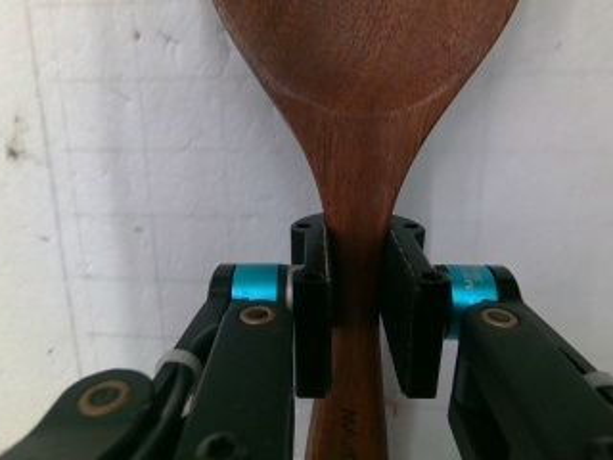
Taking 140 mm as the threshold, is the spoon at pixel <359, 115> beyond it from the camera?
No
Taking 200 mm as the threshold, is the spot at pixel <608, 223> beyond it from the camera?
No
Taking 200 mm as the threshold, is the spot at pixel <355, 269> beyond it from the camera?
No
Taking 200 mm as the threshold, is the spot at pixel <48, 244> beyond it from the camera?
No
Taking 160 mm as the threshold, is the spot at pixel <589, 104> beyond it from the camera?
No
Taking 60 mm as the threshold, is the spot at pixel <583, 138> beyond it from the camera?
Yes
